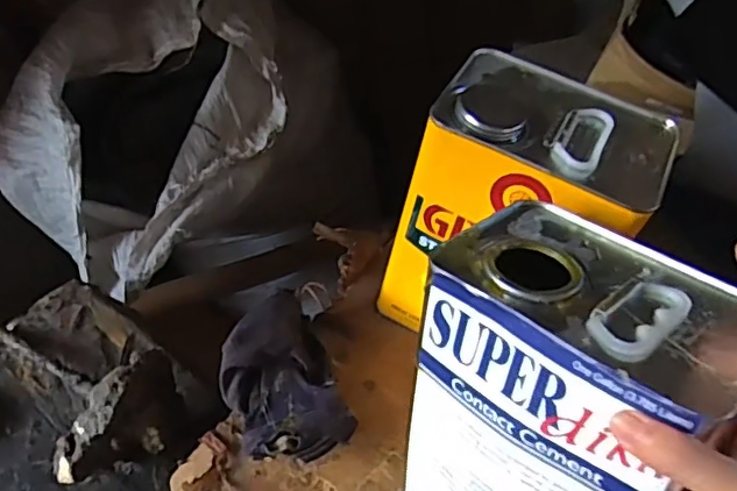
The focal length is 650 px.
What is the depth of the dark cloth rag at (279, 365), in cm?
51.6
